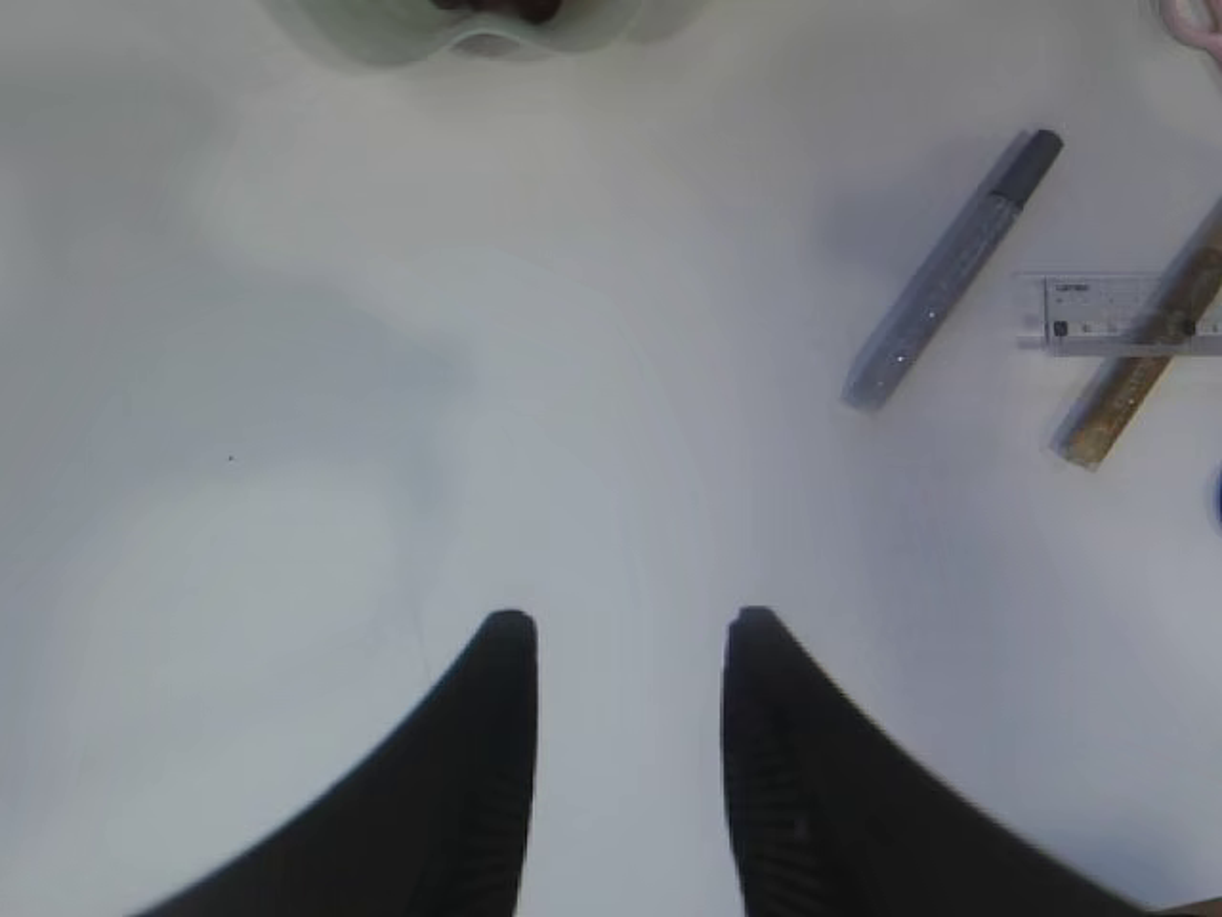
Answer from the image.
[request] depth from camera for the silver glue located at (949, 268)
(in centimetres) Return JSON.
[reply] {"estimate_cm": 35.7}
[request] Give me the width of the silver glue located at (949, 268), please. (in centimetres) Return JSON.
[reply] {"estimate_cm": 1.9}
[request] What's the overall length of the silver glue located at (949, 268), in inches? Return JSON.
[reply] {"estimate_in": 5.1}
